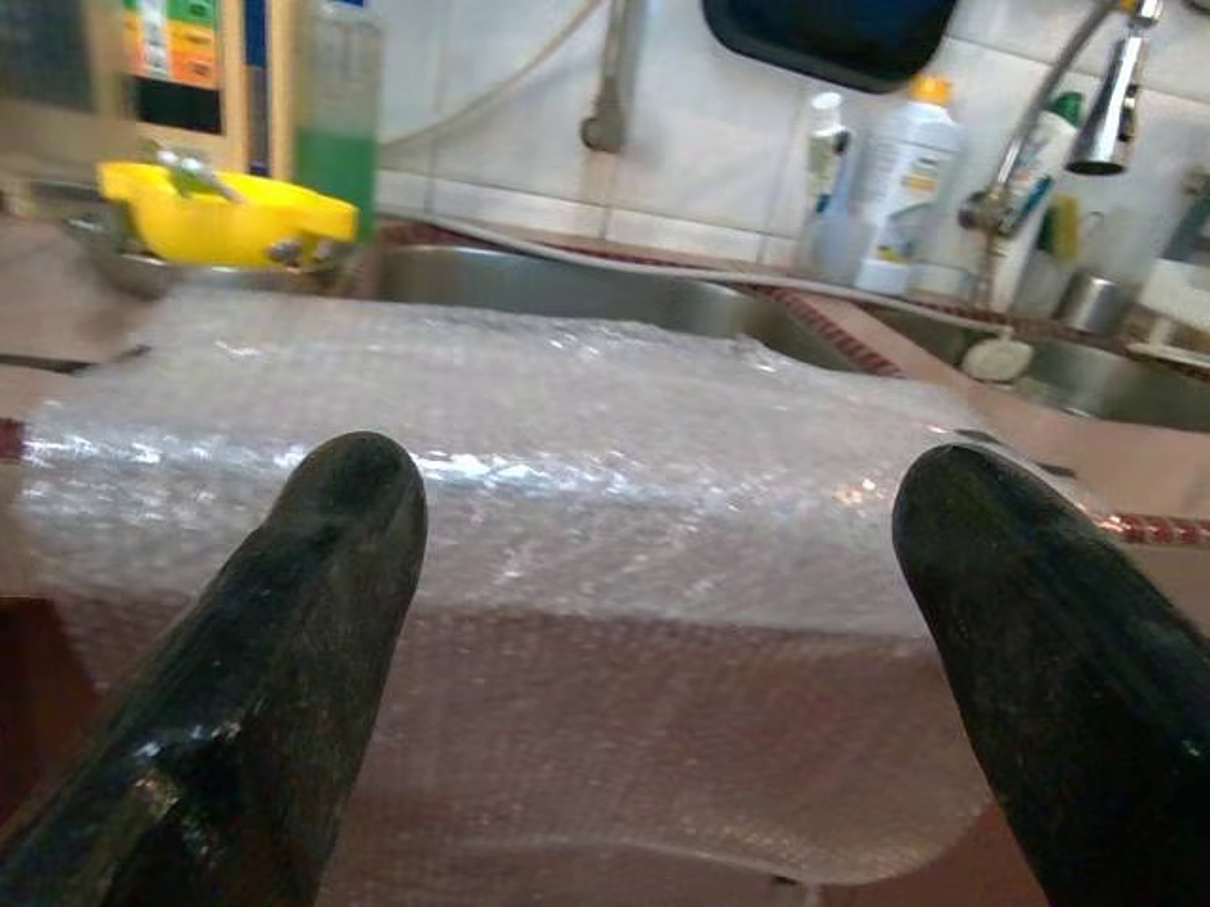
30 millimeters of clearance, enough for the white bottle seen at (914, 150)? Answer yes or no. no
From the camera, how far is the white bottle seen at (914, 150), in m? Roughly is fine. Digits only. 0.79
